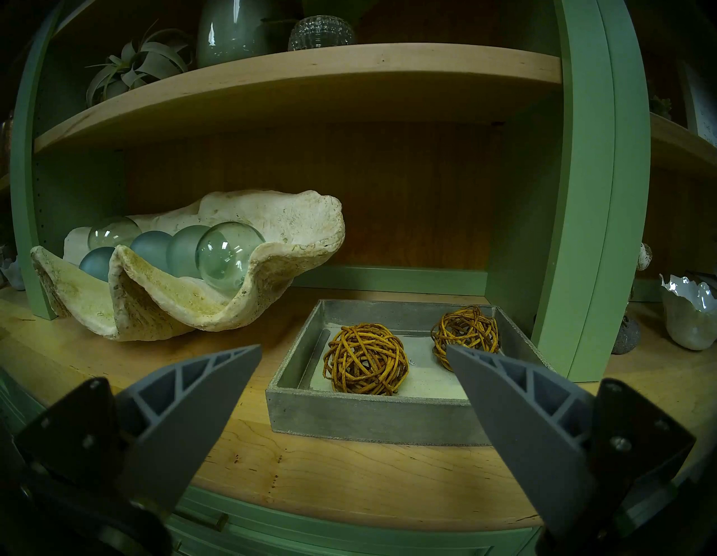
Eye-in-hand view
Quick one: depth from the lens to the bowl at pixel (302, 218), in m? About 0.380 metres from the camera.
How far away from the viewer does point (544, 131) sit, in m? I'd say 0.304 metres.
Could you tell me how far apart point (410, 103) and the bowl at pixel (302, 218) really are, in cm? I get 22.1 centimetres.
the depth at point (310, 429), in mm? Maybe 234 millimetres.
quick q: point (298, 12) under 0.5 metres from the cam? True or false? True
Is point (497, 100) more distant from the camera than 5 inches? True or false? True
